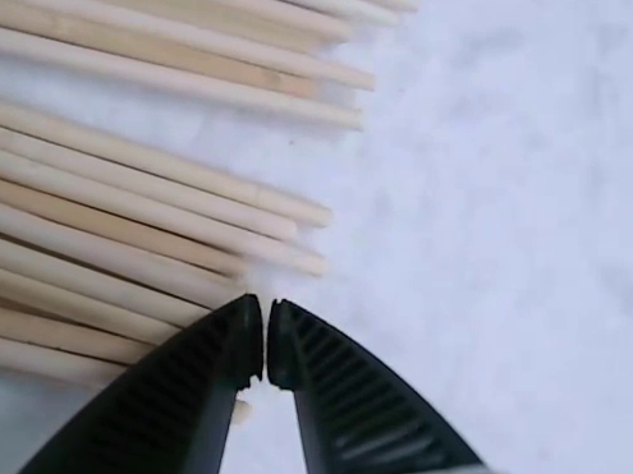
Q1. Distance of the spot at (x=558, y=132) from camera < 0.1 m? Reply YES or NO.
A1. NO.

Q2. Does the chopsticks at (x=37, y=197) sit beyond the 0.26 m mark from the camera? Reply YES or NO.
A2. NO.

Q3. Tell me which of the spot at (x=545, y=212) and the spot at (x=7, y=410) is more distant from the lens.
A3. The spot at (x=545, y=212).

